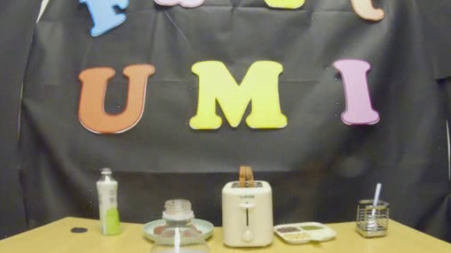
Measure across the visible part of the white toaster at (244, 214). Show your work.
Physical size ≈ 12.2 cm
Edges: (222, 215), (272, 213)
Size in the image = √((272 − 222)² + (215 − 213)²) = 50 px
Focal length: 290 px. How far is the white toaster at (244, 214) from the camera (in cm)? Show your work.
Distance from the camera = focal length × physical size ÷ size in the image = 290 × 12.2 ÷ 50 = 70.8 cm
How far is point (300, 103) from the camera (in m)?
1.015
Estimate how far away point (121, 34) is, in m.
1.026
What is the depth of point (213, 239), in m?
0.760
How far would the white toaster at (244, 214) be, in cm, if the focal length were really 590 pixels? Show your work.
Distance from the camera = focal length × physical size ÷ size in the image = 590 × 12.2 ÷ 50 = 144.0 cm
